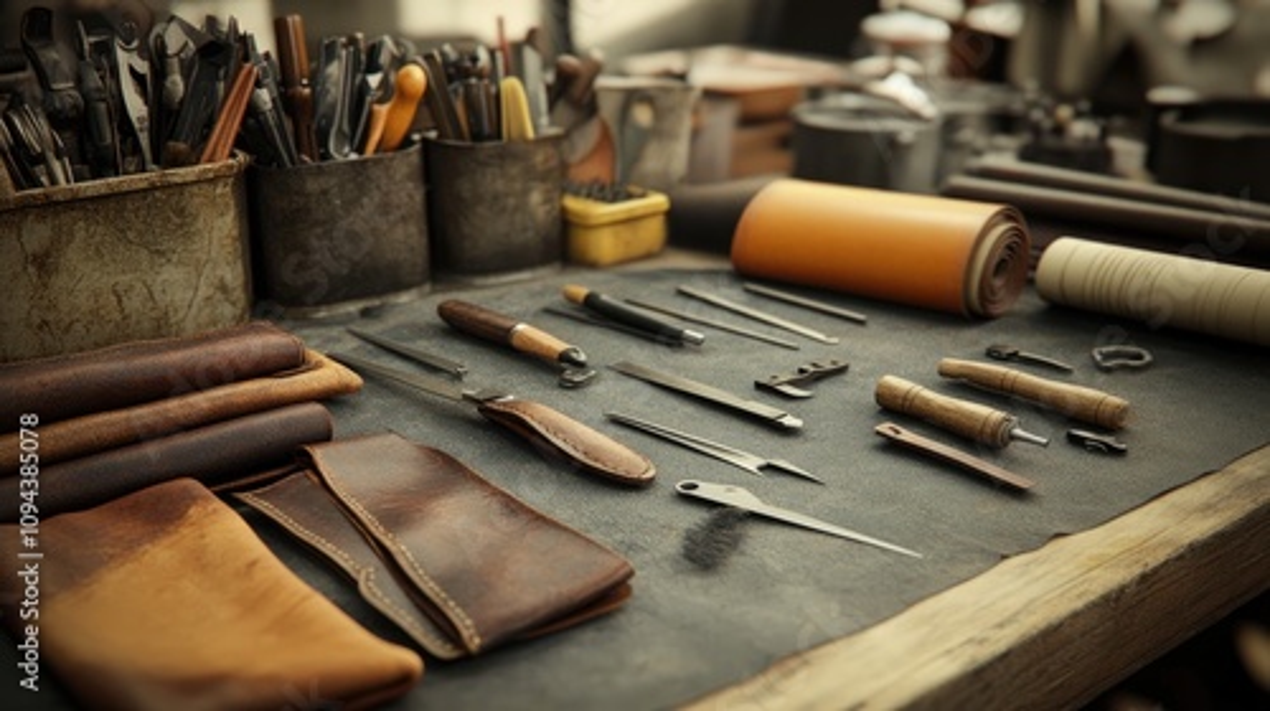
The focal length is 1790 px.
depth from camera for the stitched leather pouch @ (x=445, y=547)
Approximately 0.882 m.

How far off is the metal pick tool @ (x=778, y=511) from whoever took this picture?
The camera is 0.950 m from the metal pick tool @ (x=778, y=511).

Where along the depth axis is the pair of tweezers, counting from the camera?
It's 1.030 m away.

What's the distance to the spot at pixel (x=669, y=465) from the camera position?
1.010 m from the camera.

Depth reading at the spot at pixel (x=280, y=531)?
The camera is 0.926 m from the spot at pixel (x=280, y=531).

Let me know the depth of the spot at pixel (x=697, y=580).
Somewhere near 0.888 m.

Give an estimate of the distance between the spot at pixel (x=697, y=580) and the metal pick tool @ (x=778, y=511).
The distance is about 0.082 m.

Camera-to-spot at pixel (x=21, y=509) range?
Close to 0.903 m.

